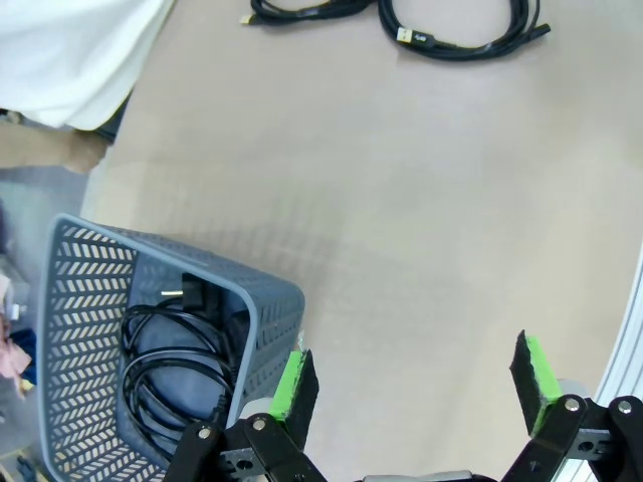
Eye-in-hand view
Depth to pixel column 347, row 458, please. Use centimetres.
31.6 cm.
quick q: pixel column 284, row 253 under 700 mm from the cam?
Yes.
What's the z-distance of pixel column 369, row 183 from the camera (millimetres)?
319 mm.
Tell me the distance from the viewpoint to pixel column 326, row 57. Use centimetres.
33.2 cm.
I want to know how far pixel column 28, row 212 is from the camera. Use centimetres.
166.8 cm.
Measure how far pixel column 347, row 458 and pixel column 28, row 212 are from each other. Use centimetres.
227.7 cm.
